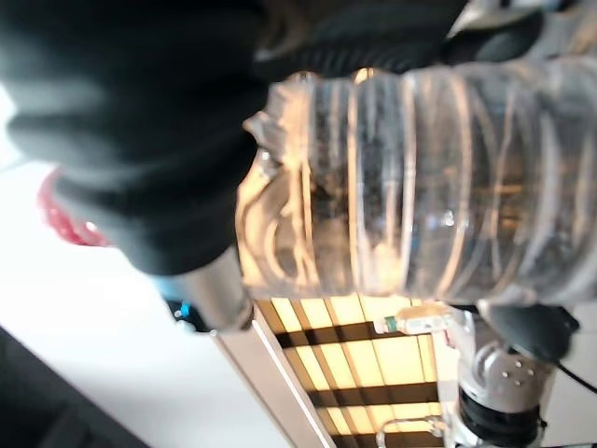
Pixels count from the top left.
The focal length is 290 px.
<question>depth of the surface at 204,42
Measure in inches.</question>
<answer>About 3.1 inches</answer>
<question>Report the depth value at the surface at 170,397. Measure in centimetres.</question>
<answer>About 127.0 centimetres</answer>
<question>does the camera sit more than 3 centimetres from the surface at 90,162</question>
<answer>Yes</answer>
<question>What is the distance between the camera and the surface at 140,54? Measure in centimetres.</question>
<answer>About 7.1 centimetres</answer>
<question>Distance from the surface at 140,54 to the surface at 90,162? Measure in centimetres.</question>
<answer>About 3.1 centimetres</answer>
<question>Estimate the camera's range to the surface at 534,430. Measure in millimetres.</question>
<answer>About 287 millimetres</answer>
